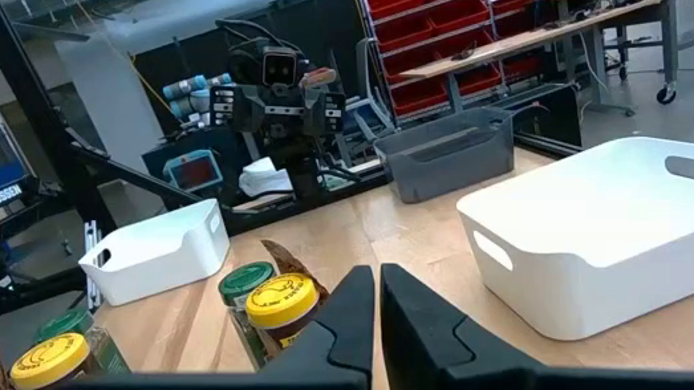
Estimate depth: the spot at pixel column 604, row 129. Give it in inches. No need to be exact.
124 inches.
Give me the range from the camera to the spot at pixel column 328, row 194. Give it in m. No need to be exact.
0.76 meters.
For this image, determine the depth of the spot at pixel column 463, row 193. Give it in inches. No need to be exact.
25 inches.
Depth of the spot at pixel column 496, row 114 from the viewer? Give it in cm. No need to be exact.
68 centimeters.
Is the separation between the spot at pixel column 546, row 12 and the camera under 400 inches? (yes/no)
Yes.
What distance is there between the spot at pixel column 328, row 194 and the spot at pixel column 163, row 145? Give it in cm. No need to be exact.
251 centimeters.
